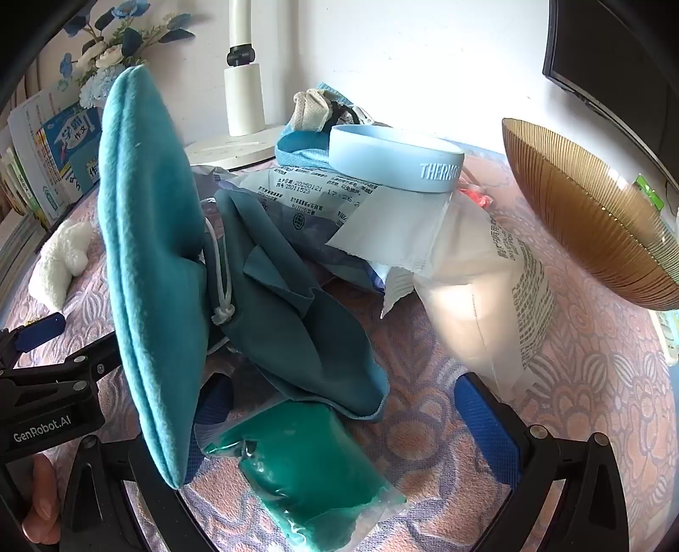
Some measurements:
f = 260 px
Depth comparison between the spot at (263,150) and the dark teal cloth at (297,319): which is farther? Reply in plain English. Farther: the spot at (263,150)
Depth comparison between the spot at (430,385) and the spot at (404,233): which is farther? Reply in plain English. Farther: the spot at (430,385)
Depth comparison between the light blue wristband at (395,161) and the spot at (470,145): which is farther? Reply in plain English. Farther: the spot at (470,145)
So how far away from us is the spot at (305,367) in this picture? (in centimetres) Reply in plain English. Estimated at 9.4 cm.
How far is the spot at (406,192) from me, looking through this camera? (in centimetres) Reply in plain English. Roughly 9.6 cm.
